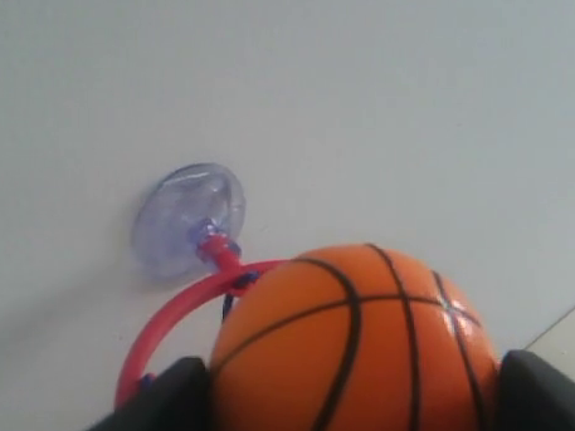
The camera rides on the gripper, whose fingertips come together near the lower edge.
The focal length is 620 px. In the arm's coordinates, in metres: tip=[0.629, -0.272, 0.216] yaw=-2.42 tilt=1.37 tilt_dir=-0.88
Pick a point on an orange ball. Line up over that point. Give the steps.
Orange ball: at (354, 396)
Going straight down, the gripper lands at: (362, 426)
Gap right in the picture ≈ -0.004 m
Gap up in the picture ≈ -0.010 m (as if seen from straight overhead; perspective puts the point's pixel above the landing spot)
Picture right, in the arm's axes = (cos(yaw), sin(yaw)) = (cos(-2.42), sin(-2.42)) = (-0.751, -0.661)
Picture up, in the arm's axes = (-sin(yaw), cos(yaw)) = (0.661, -0.751)
Move = gap right × picture right + gap up × picture up = -0.004 × (-0.751, -0.661) + (-0.010) × (0.661, -0.751) = (-0.004, 0.010) m
Target = tip + move = (0.629, -0.272) + (-0.004, 0.010) = (0.625, -0.262) m
Distance to move = √((-0.004)² + 0.010²) = 0.011 m
Lined up already (within 0.02 m)? 0.011 < 0.02, so yes
